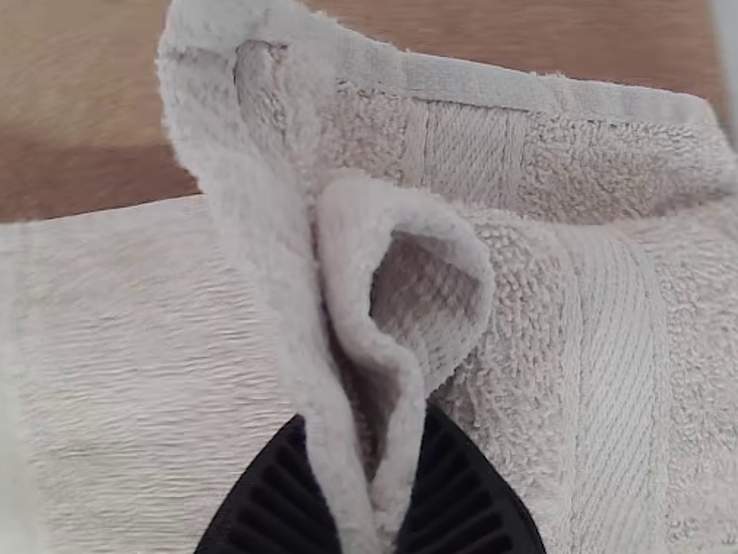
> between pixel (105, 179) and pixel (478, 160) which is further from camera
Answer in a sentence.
Of pixel (105, 179) and pixel (478, 160), the more distant from the viewpoint is pixel (105, 179).
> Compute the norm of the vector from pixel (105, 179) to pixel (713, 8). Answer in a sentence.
From pixel (105, 179) to pixel (713, 8) it is 18.4 cm.
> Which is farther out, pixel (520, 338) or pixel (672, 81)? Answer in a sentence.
In terms of distance to the camera, between pixel (520, 338) and pixel (672, 81) the larger belongs to pixel (672, 81).
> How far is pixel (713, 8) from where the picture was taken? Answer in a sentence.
Measured from the camera, pixel (713, 8) is 20.7 cm away.
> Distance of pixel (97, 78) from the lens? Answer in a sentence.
From the lens, pixel (97, 78) is about 21.8 cm away.
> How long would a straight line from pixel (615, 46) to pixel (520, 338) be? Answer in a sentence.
From pixel (615, 46) to pixel (520, 338) it is 9.8 cm.
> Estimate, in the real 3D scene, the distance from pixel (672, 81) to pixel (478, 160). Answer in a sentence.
Measured point to point, pixel (672, 81) and pixel (478, 160) are 7.0 cm apart.
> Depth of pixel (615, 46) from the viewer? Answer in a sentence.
Pixel (615, 46) appears at a camera distance of 20.6 cm.
